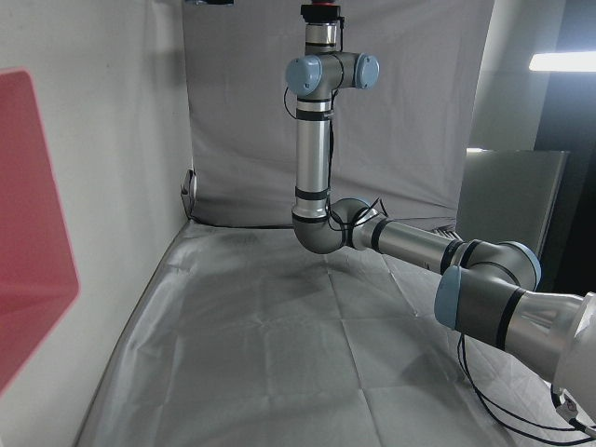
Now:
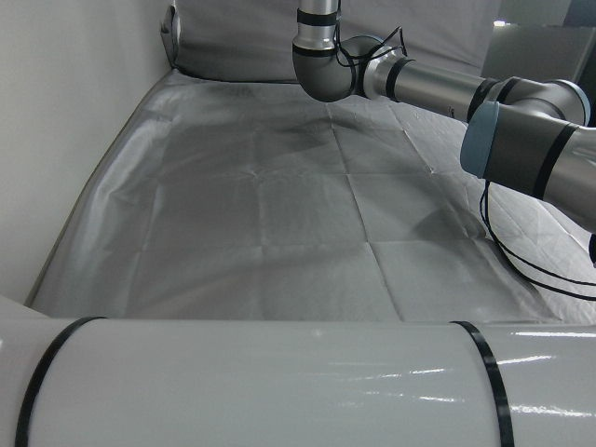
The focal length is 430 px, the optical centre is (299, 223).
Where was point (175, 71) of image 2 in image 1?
[191, 221]
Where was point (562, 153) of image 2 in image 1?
[514, 314]
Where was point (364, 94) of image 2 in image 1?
[353, 246]
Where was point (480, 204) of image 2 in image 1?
[457, 349]
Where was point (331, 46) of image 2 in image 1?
[324, 214]
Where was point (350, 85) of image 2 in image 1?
[341, 241]
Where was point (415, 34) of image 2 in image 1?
[396, 186]
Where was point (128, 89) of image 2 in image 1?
[154, 249]
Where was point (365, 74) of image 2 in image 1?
[353, 233]
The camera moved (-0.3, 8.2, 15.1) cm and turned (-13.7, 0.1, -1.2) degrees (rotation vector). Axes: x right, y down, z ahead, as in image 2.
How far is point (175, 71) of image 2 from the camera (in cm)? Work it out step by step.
In image 1: (191, 221)
Lens distortion: small
Without the rotation = (191, 221) rotated by (13.7, -0.1, 1.2) degrees = (188, 114)
Parallax in y = 114 - 71 = 43 px
Pixels from centre = 114 - 223 = -109 px
Depth = (focal length · move down - pixels from centre · move ahead) / parallax = (430 · 8.2 - (-109) · 15.1) / 43 = (3526 - (-1645.9)) / 43 = 5171.9 / 43 = 120.3 cm
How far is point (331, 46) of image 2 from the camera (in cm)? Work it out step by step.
In image 1: (324, 214)
Lens distortion: small
Without the rotation = (324, 214) rotated by (13.7, -0.1, 1.2) degrees = (325, 109)
Parallax in y = 109 - 46 = 63 px
Pixels from centre = 109 - 223 = -114 px
Depth = (focal length · move down - pixels from centre · move ahead) / parallax = (430 · 8.2 - (-114) · 15.1) / 63 = (3526 - (-1721.4)) / 63 = 5247.4 / 63 = 83.3 cm
